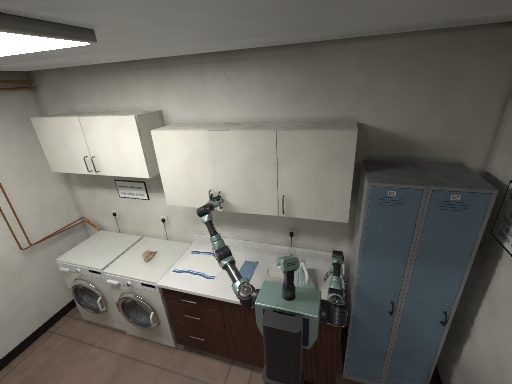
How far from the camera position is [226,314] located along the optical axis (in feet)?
6.613

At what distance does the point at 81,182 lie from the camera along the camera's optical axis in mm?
2821

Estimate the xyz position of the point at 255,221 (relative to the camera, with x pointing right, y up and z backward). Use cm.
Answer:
(-0.5, -27.1, -232.6)

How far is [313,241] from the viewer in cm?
222.6

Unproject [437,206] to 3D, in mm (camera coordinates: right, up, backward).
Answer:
(980, -78, -1365)

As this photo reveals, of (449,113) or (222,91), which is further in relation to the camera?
(222,91)

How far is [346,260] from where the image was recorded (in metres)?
2.204

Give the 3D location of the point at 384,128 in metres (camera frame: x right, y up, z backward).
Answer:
(0.865, 0.427, -1.702)

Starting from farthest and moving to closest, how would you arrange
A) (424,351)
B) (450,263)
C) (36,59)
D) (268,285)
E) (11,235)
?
(11,235)
(424,351)
(36,59)
(450,263)
(268,285)

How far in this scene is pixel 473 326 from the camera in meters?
1.630

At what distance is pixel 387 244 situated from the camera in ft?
5.050

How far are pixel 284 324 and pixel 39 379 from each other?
2.636m

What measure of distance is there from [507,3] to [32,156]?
354.1 cm

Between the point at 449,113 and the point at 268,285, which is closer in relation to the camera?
the point at 268,285

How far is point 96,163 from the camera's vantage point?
2.176 meters

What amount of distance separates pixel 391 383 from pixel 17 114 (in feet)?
13.173

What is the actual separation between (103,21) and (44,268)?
290.4 centimetres

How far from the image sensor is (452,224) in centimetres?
138.0

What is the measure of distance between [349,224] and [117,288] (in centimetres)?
216.8

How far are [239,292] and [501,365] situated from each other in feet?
4.759

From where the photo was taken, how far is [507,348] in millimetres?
1315

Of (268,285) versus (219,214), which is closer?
(268,285)

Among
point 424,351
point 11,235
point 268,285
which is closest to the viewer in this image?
point 268,285
